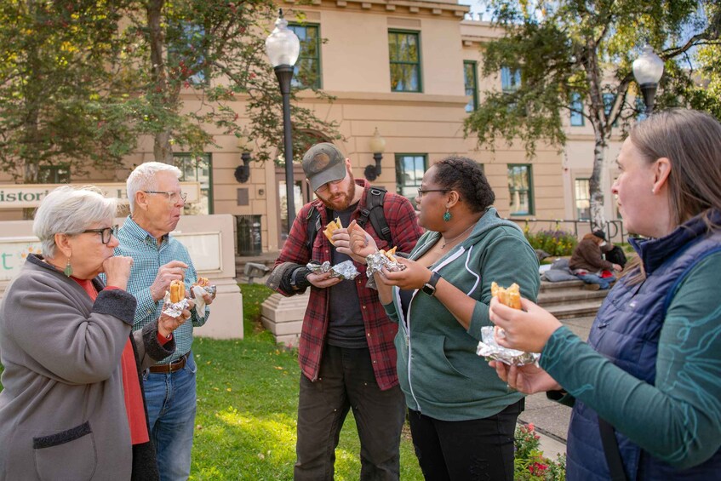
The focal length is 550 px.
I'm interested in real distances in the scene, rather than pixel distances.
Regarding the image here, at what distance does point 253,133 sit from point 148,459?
11.2m

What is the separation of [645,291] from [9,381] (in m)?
2.21

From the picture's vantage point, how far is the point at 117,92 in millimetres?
12898

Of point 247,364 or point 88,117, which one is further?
point 88,117

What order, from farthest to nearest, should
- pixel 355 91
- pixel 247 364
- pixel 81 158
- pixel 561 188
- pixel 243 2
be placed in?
pixel 561 188 → pixel 355 91 → pixel 81 158 → pixel 243 2 → pixel 247 364

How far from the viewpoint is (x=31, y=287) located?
6.64 ft

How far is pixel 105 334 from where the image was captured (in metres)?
2.06

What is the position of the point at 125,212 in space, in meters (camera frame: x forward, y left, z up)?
(7.77, 3.35, 0.40)

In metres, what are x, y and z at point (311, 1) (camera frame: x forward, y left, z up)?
(14.28, 1.27, 6.26)

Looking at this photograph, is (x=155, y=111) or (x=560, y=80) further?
(x=560, y=80)

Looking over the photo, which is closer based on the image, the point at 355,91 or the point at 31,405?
the point at 31,405

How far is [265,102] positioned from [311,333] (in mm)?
10193

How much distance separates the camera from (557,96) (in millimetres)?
15789

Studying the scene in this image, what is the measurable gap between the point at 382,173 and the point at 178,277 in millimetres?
15446

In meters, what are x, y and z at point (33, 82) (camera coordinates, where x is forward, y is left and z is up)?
(11.77, 7.04, 3.41)

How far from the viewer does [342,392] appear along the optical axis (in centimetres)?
332

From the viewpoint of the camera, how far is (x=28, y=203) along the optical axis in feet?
26.7

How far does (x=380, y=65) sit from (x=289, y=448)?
15.3 metres

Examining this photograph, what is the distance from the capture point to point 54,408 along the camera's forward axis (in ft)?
6.58

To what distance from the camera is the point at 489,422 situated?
2352 millimetres

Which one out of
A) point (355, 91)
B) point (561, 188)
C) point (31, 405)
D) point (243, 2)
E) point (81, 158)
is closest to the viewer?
point (31, 405)

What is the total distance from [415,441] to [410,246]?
114 cm

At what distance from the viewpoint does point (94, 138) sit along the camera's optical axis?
42.2 ft
